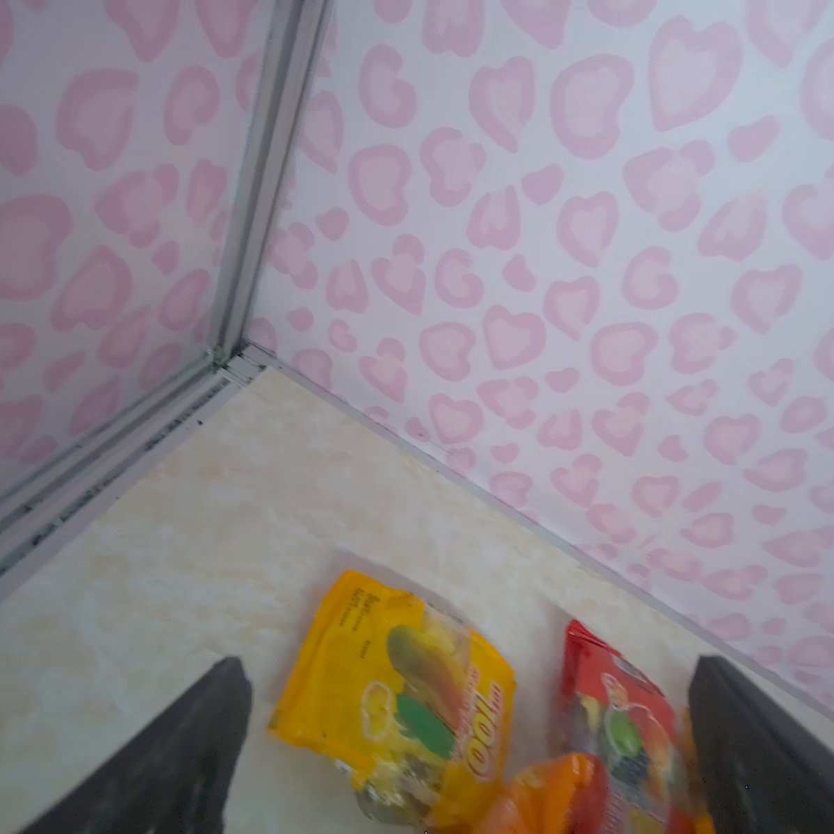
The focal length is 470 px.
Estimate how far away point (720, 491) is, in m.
0.579
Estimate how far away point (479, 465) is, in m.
0.638
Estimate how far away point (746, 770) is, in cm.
7.7
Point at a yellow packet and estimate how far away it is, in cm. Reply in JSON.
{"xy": [398, 690], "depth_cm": 35.0}
